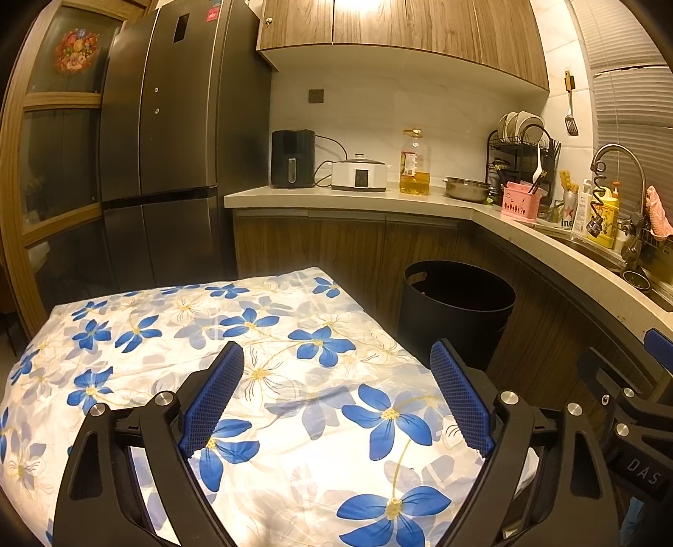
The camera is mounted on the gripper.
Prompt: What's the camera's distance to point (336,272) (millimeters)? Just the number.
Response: 1051

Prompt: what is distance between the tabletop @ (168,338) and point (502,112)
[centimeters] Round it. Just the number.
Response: 189

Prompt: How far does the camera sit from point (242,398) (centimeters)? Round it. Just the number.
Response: 27

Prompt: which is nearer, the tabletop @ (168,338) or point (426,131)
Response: tabletop @ (168,338)

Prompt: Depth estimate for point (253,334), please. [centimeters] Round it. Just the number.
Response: 39

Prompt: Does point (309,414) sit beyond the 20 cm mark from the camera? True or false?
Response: True.

